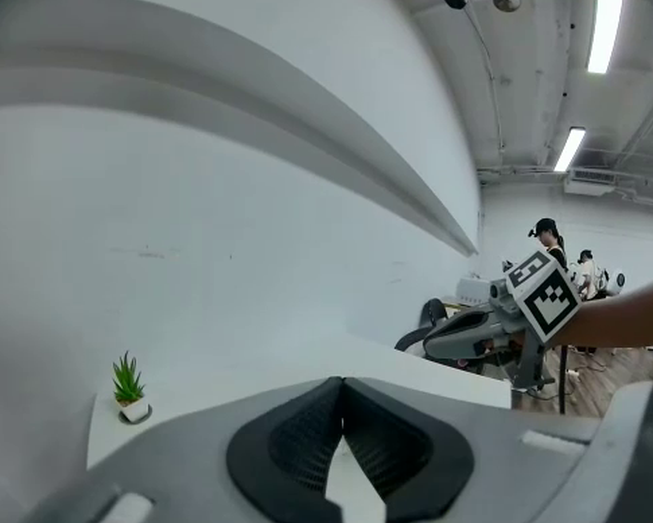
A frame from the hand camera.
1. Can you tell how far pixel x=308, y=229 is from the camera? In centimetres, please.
The depth is 65.0 cm.
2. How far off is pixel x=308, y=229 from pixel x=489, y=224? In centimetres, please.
The distance is about 466.8 cm.
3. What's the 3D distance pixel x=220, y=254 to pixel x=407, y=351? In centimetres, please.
Looks like 125.3 cm.
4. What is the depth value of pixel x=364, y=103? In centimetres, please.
55.4 cm.
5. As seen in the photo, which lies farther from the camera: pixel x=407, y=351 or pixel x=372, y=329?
Pixel x=407, y=351 is the farther one.
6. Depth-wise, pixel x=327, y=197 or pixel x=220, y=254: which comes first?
Going with pixel x=220, y=254.
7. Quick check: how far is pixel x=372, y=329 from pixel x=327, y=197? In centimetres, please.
I'd say 66.4 cm.
